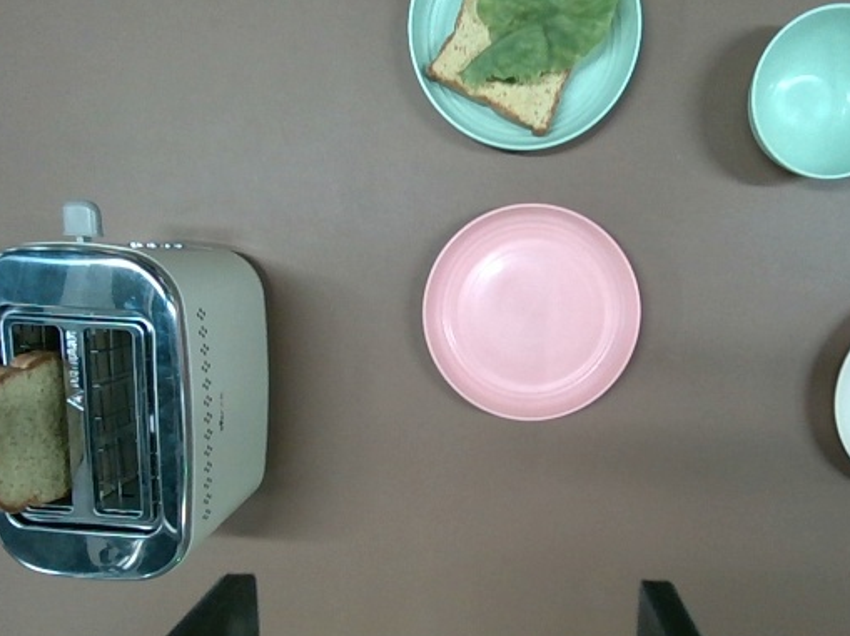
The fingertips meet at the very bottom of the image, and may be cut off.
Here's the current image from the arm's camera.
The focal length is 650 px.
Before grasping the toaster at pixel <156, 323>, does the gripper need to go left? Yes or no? Yes
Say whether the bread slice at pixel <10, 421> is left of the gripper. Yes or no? Yes
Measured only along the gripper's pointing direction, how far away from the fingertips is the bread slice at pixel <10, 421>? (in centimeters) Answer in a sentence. The fingertips would draw level with the bread slice at pixel <10, 421> after a forward move of 27.0 centimeters.
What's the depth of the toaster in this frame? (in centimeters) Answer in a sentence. Measured from the camera, the toaster is 44.4 centimeters away.
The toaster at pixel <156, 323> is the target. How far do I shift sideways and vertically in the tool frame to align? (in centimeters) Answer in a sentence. In the gripper frame, pointing the fingers straight at the toaster at pixel <156, 323> calls for a shift of 22.0 centimeters to the left and 7.1 centimeters up.
